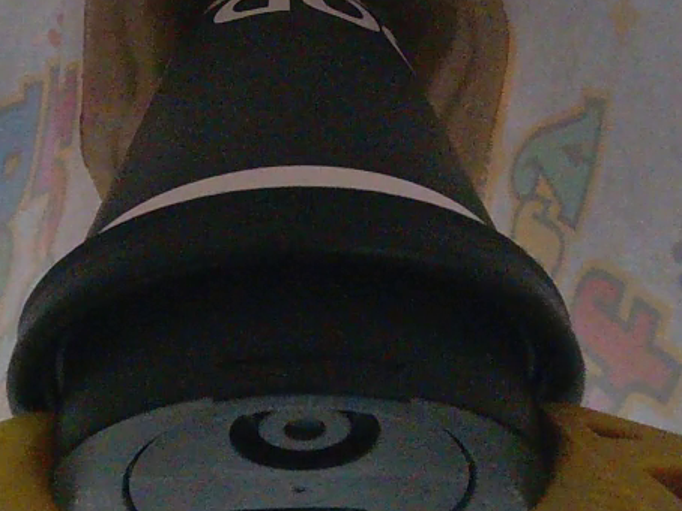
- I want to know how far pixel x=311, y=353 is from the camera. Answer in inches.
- around 2.6 in
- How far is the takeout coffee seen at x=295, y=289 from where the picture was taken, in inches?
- around 2.8 in
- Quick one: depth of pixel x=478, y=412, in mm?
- around 72 mm
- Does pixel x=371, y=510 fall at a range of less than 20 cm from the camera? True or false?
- true
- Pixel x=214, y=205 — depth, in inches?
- around 2.9 in
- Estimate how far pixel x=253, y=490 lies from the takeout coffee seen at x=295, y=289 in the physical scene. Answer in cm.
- around 3.3 cm
